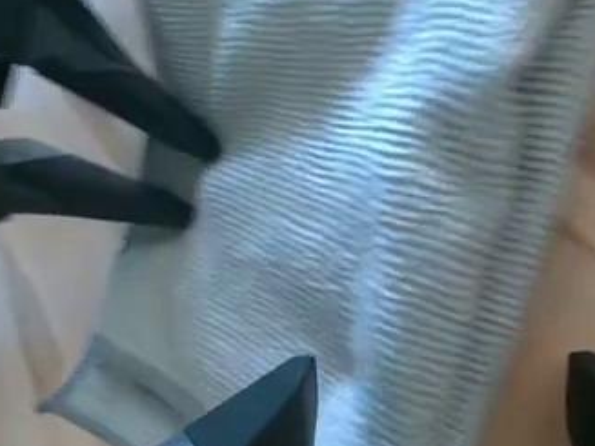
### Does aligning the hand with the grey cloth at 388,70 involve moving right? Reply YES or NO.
NO

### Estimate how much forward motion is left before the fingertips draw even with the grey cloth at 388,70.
3.7 cm

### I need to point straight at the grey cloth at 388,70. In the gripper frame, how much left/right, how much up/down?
1.0 cm left, then 5.3 cm up

